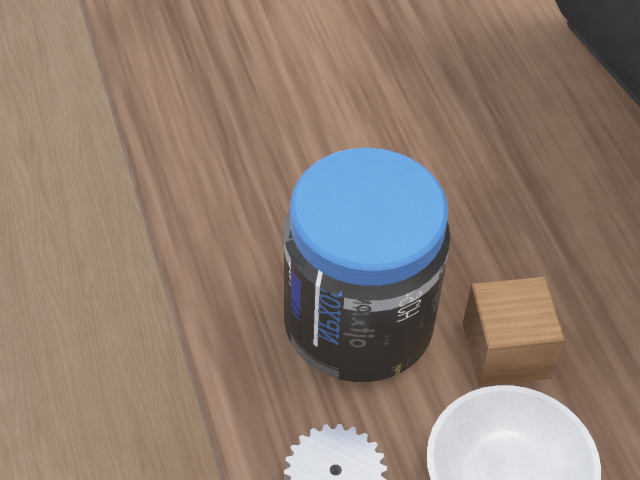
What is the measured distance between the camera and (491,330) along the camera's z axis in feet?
1.73

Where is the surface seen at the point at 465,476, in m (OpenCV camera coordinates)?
(0.066, 0.107, 0.519)

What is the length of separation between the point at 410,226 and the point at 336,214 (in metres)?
0.03

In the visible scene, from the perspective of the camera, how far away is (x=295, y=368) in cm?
55.6

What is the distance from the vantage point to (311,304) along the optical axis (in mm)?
508

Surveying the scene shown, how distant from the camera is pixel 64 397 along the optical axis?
1.24m

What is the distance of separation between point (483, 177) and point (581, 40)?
0.13 metres

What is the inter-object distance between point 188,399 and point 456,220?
688 mm

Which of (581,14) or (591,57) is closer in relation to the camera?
(581,14)

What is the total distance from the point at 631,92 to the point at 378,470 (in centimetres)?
29.2

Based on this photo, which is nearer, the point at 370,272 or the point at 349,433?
the point at 370,272

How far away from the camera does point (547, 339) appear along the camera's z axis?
52.6 centimetres

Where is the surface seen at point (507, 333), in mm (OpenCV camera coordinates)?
(87, 43, 527)

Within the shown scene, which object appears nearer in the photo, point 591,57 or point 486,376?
point 486,376

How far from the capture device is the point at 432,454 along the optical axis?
1.667 feet

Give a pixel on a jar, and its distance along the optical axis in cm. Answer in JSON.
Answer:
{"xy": [364, 263], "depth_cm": 47.7}

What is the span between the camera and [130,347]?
4.195 feet

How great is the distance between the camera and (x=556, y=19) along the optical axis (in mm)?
712
